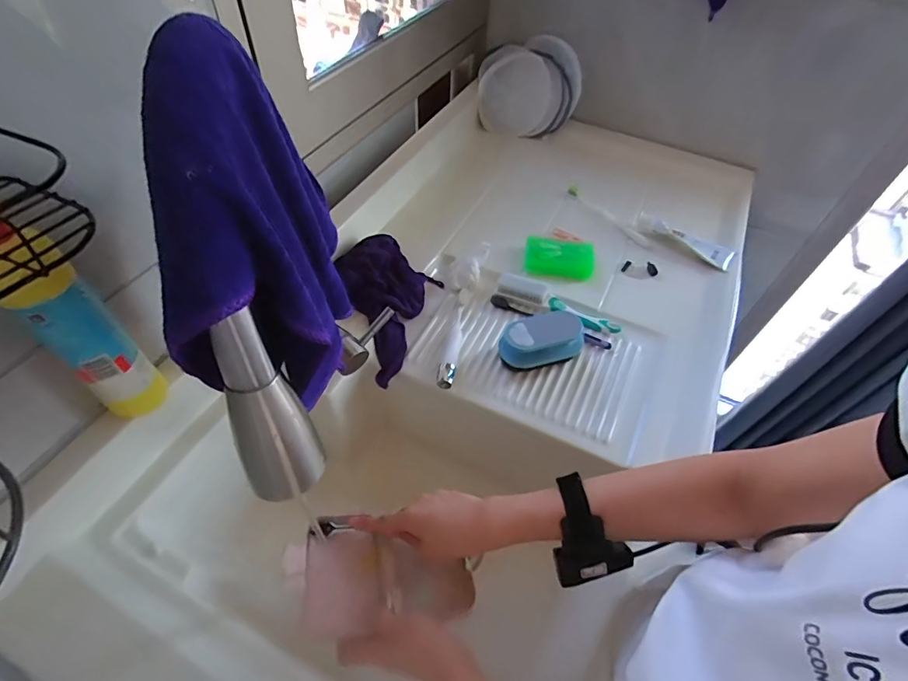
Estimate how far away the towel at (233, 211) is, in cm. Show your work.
Opposite edges: (179, 14), (221, 391)
Physical size ≈ 23.3 cm
Size in pixels = sqrt((221 - 179)^2 + (391 - 14)^2) = 379 px
Focal length ≈ 460 px
Distance from the camera = focal length * physical size / size in pixels = 460 * 23.3 / 379 = 28.3 cm
